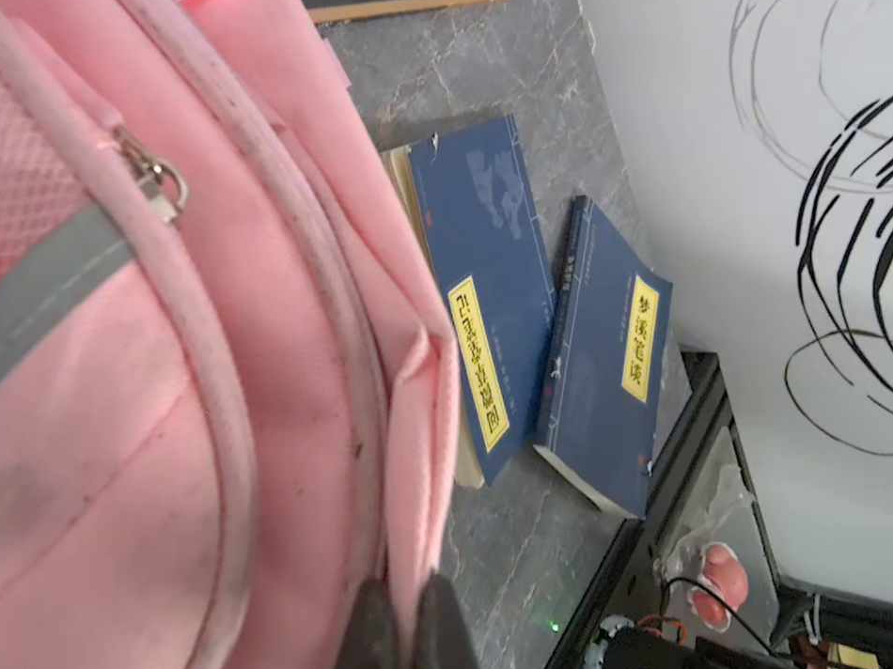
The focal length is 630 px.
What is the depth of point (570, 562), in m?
0.437
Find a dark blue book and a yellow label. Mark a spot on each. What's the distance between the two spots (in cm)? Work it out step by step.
Dark blue book: at (603, 375), depth ≈ 45.1 cm
Yellow label: at (478, 356), depth ≈ 36.6 cm
Gap across the image ≈ 10.3 cm
Depth gap = 45.1 - 36.6 = 8.5 cm
Total distance = sqrt(gap across the image^2 + depth gap^2) = sqrt(10.3^2 + 8.5^2) = 13.4 cm
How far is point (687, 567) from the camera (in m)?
0.532
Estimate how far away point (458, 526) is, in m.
0.364
